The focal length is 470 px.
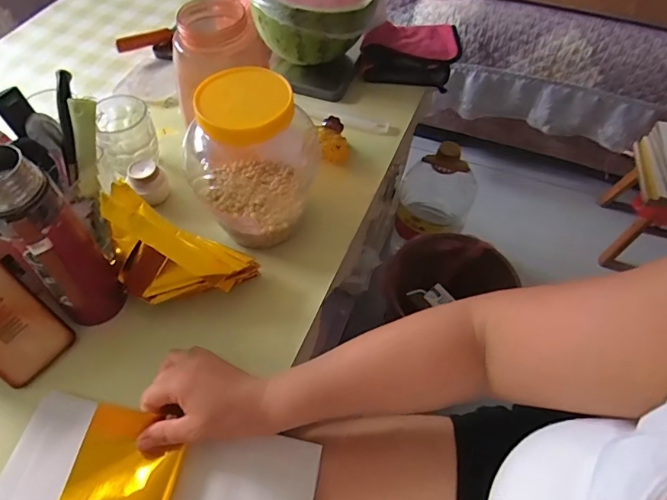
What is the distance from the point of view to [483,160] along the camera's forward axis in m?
1.359

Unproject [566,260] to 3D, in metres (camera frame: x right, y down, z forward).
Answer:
(0.642, 0.029, 1.314)

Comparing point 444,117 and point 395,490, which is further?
point 444,117

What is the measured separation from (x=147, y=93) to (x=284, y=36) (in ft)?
0.823

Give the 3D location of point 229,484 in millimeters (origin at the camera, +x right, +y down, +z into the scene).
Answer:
(-92, 207, 407)

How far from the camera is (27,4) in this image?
126.2 centimetres

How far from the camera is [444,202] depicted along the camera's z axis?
3.563ft

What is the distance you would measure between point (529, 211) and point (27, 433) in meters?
1.272

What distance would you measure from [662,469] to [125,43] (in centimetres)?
86.8

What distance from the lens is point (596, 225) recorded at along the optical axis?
128.3 cm

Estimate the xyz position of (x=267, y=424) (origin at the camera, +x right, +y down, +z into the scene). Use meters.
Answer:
(-0.057, 0.153, 0.404)

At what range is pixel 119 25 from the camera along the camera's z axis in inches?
34.04

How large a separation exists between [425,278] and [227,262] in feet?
1.630

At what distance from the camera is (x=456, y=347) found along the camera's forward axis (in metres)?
0.391

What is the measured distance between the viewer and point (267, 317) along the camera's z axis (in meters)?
0.521

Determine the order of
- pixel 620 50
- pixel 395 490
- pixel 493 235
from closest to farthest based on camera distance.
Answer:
pixel 395 490
pixel 620 50
pixel 493 235

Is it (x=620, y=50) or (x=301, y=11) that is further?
(x=620, y=50)

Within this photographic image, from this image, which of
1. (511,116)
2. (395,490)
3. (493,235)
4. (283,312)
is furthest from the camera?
(493,235)

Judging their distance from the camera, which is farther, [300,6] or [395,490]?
[300,6]

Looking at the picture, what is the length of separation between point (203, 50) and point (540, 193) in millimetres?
1090

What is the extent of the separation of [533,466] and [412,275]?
585 mm

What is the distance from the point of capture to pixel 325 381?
0.409 metres

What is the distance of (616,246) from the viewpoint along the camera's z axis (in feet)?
3.697
